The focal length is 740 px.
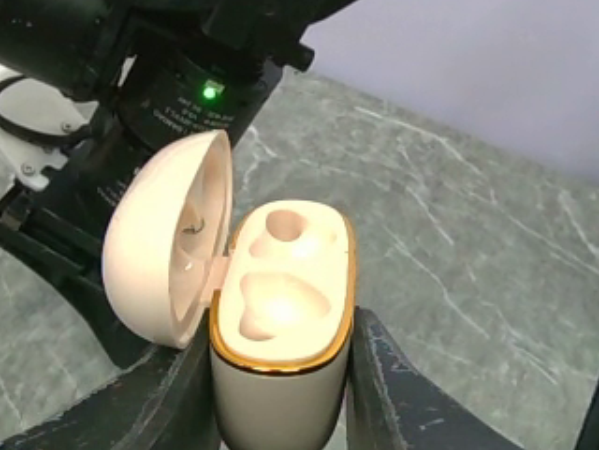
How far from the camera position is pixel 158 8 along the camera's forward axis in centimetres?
27.1

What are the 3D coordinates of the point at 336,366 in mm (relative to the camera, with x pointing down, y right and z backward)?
(22, 6, -114)

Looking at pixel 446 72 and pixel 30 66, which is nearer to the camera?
pixel 30 66

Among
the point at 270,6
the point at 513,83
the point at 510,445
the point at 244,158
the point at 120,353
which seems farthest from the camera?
the point at 513,83

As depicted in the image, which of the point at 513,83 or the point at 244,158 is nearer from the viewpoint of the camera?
the point at 244,158

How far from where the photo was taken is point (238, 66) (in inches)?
11.49

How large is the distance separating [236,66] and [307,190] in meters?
0.33

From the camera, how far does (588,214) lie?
2.166ft

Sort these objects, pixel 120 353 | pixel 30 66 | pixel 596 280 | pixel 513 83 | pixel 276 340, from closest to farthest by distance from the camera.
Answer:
pixel 276 340 < pixel 30 66 < pixel 120 353 < pixel 596 280 < pixel 513 83

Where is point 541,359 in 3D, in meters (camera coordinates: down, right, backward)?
(0.092, 0.167, -0.498)

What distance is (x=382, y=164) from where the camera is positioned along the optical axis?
675 mm

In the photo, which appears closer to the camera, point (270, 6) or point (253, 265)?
point (253, 265)

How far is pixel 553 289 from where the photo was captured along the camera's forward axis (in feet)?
1.85

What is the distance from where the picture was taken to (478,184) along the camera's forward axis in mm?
673

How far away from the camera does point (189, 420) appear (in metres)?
0.10

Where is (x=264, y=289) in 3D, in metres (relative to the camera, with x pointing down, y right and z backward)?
(0.011, -0.006, -0.126)

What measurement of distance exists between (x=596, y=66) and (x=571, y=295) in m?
0.26

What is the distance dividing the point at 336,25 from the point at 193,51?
567mm

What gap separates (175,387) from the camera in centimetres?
9.9

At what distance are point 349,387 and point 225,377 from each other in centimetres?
3.0

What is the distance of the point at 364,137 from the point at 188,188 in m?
0.60

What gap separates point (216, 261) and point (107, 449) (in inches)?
2.20

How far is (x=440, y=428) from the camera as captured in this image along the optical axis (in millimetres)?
87
